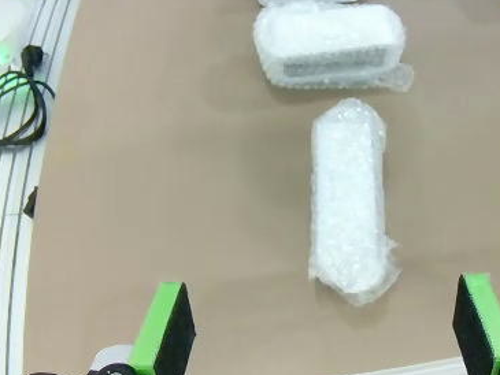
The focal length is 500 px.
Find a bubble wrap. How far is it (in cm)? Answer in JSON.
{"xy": [350, 259], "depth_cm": 36.9}
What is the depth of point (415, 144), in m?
0.515
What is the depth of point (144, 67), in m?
0.577
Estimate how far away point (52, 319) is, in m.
0.418
